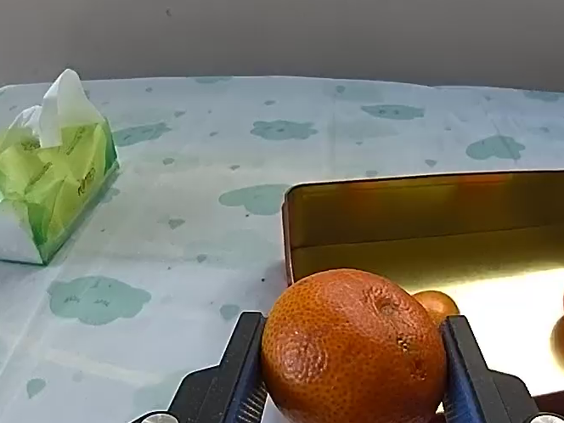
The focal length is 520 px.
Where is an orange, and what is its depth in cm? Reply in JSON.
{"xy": [351, 353], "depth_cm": 9.7}
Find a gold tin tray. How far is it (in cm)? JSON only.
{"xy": [502, 243], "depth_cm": 36.1}
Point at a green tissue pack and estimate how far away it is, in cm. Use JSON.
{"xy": [16, 200], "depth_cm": 29.5}
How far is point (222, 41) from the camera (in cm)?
73.4
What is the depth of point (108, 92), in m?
0.589
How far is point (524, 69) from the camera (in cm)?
73.2
